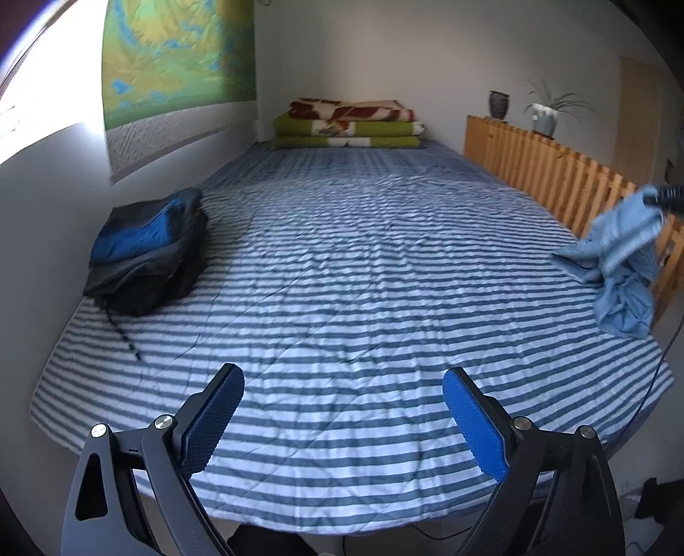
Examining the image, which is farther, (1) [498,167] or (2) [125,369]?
(1) [498,167]

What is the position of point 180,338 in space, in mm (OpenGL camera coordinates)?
(-250, -73, -350)

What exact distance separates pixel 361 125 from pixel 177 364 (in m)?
1.455

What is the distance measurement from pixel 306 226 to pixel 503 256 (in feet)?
1.460

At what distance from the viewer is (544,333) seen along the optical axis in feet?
1.088

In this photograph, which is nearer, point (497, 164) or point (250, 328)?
point (250, 328)

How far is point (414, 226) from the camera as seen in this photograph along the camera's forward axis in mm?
574

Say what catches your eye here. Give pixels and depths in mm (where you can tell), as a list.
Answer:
- bedspread [364,265]: 467 mm
- pants [620,265]

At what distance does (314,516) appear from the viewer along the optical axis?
18.2 centimetres

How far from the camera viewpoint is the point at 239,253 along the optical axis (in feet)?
1.682

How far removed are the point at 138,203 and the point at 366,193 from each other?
62.6 centimetres

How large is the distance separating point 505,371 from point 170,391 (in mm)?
453

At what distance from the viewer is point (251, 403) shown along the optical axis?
0.280 meters

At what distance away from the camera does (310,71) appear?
1343 millimetres

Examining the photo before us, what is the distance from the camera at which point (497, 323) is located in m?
0.358

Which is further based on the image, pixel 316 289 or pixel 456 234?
pixel 456 234

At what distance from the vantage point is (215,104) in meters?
0.930

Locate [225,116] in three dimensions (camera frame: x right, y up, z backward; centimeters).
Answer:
(-60.7, 91.5, -105.7)
